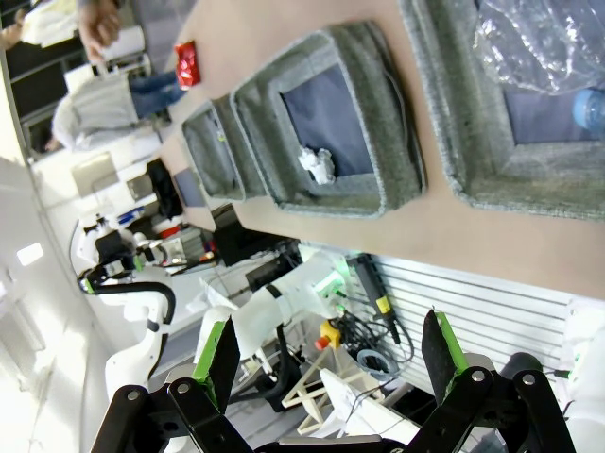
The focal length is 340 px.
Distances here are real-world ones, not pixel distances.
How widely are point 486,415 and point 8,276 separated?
12.021 feet

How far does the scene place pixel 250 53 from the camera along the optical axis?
565mm

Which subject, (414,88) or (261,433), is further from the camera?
(261,433)

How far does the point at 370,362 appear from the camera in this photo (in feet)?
3.226

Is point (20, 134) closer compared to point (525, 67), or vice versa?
point (525, 67)

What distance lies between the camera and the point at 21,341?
204.8 cm

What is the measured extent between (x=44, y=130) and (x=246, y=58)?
5245 millimetres

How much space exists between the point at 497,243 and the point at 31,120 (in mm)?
5782

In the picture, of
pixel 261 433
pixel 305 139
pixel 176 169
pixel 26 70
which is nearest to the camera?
pixel 305 139

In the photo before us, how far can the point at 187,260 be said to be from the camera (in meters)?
2.135

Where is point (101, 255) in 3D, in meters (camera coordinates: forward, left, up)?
(0.572, 0.382, -0.043)

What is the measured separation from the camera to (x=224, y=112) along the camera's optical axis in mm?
618

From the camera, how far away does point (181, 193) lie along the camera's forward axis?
2.264 metres

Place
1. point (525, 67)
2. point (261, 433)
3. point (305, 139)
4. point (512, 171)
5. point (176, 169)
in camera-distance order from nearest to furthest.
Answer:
point (525, 67) < point (512, 171) < point (305, 139) < point (176, 169) < point (261, 433)

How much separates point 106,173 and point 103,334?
254.1 cm

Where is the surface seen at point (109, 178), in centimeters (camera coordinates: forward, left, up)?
(479.1, 307.4, 84.4)

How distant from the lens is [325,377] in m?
1.130

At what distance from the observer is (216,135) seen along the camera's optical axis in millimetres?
851

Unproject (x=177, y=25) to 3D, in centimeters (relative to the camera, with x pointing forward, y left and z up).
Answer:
(277.8, 124.1, 202.3)

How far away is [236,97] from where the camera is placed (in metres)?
0.528

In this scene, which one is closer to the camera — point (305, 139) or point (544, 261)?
point (544, 261)

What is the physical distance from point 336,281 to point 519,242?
64.1 centimetres

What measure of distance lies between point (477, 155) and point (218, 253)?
1.747 metres
